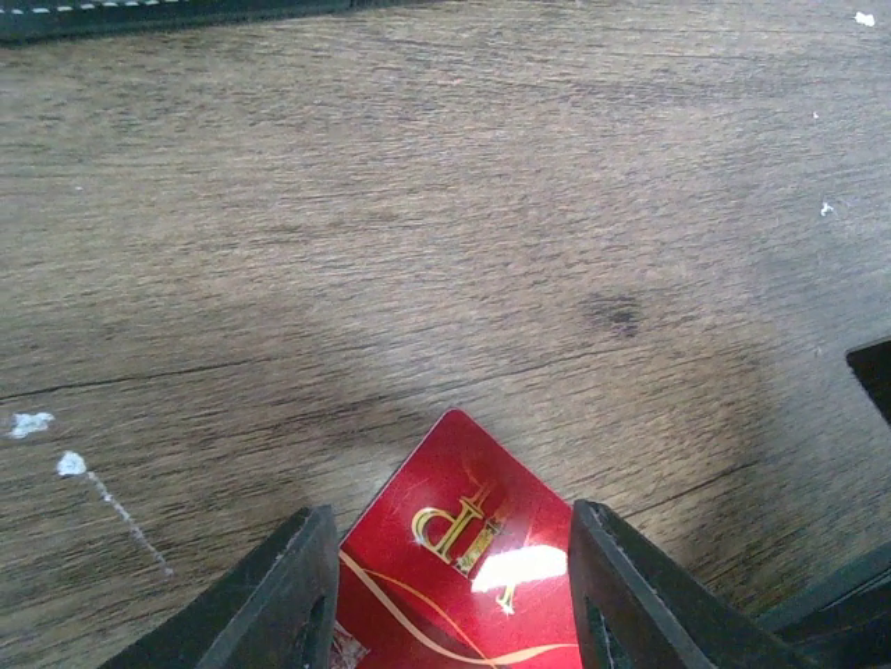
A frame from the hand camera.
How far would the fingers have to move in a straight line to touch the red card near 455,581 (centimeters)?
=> The red card near 455,581 lies roughly 1.7cm from the fingertips.
